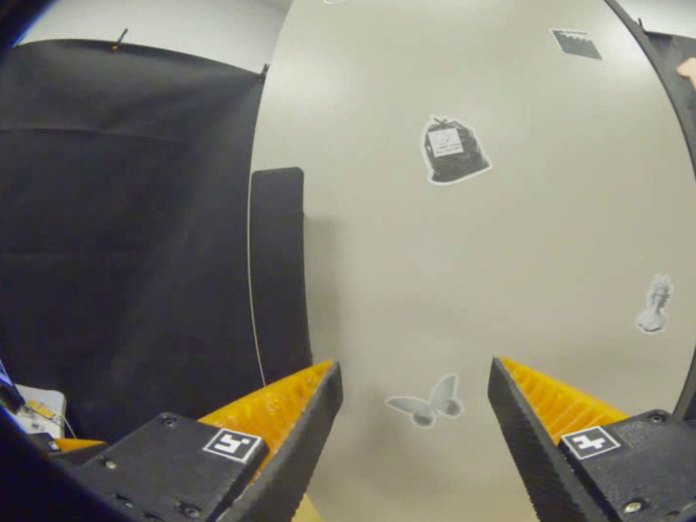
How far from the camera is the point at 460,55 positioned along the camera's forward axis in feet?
0.578

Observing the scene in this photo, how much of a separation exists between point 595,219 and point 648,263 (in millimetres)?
60

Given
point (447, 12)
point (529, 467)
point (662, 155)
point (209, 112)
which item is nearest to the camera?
point (529, 467)

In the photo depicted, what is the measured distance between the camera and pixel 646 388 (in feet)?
0.452

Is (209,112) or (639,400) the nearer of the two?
(639,400)

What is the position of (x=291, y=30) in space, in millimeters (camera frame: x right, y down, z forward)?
(-65, -227, 202)

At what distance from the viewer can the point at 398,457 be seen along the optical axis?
0.599 feet

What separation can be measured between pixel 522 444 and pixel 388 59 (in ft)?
0.895

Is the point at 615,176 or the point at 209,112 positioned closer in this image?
the point at 615,176

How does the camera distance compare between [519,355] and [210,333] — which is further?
[210,333]

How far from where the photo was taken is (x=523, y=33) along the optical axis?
0.162 m

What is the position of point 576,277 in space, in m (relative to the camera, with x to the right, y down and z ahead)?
(0.143, 0.015, 0.159)

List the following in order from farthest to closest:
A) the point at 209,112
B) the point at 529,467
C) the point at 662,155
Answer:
1. the point at 209,112
2. the point at 662,155
3. the point at 529,467

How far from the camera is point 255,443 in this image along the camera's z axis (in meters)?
0.075

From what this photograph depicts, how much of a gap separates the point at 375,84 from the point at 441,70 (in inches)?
2.00

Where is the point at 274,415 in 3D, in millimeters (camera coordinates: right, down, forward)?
(-31, 67, 104)

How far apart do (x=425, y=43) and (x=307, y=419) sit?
0.282 meters

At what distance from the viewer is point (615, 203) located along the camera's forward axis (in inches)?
5.86

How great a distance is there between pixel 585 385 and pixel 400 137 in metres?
0.235

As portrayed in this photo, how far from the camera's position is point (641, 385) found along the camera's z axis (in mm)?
140

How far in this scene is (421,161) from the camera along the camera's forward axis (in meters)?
0.182

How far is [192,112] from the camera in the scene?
252 mm

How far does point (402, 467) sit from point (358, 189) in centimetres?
22.7
